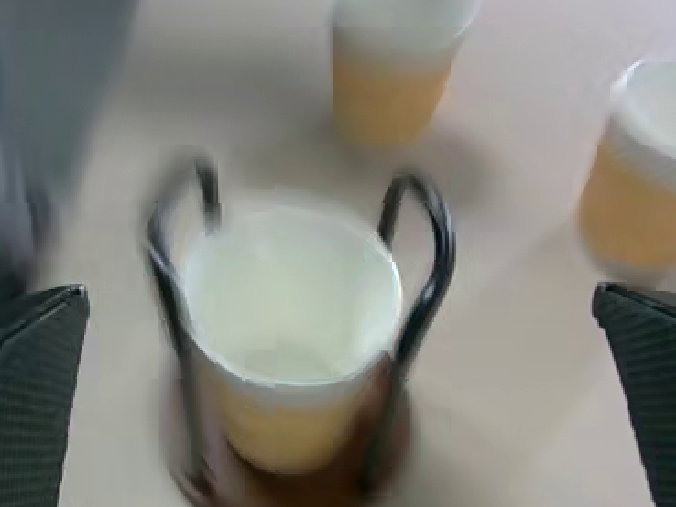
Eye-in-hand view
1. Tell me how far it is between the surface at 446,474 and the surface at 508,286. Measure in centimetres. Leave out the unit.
10.3
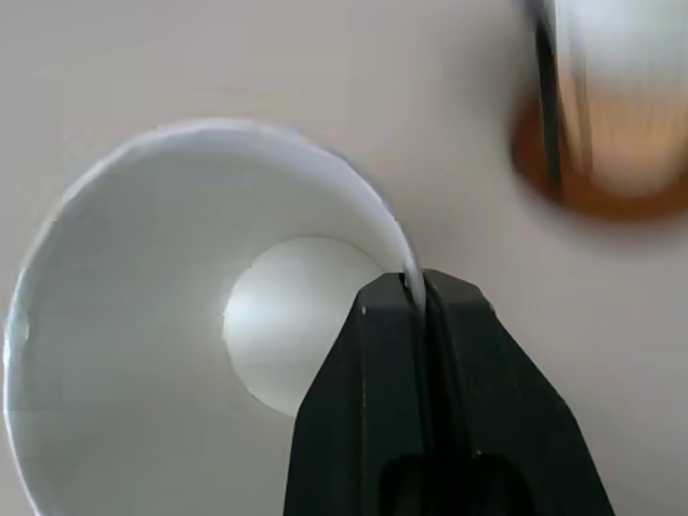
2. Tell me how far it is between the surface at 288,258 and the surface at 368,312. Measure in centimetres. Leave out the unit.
8.2
